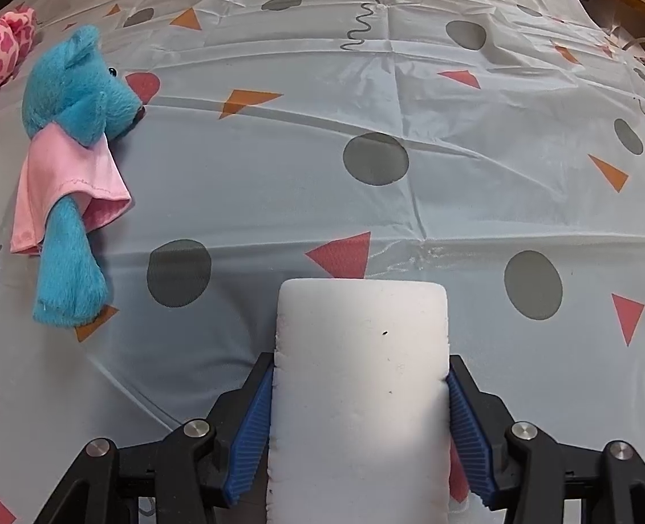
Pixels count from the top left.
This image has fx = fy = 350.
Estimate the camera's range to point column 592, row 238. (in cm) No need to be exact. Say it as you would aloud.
Fourteen centimetres.
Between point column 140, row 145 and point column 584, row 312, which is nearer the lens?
Point column 584, row 312.
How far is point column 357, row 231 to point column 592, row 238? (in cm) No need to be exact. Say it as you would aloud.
Twelve centimetres.
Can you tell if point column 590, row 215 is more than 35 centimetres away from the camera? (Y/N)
N.
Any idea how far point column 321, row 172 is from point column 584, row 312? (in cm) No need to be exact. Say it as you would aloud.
Fourteen centimetres.
